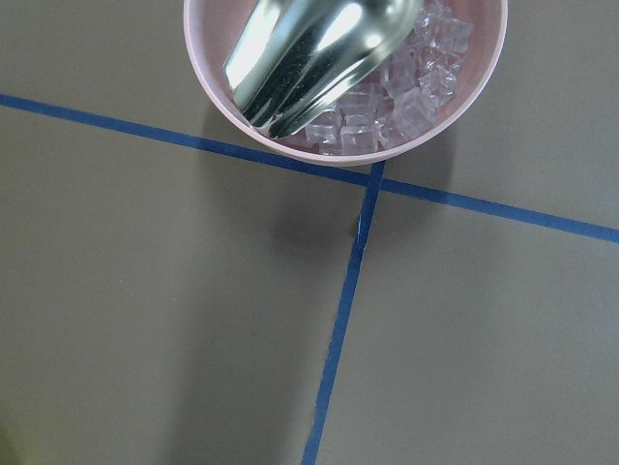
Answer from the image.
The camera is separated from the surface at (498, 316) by 346 mm.
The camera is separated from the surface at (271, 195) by 366 mm.
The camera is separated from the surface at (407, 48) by 322 mm.
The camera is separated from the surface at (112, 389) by 353 mm.
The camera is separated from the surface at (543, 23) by 372 mm.
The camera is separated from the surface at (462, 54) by 318 mm.
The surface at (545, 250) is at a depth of 350 mm.
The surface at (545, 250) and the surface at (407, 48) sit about 188 mm from each other.
